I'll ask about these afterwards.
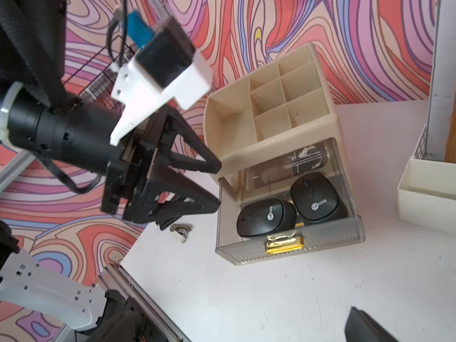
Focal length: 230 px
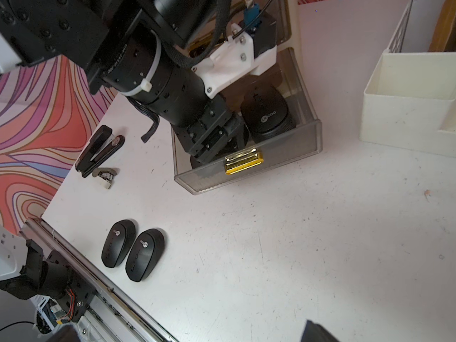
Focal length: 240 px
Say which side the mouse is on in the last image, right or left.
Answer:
left
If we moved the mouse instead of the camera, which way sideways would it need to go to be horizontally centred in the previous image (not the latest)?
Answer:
left
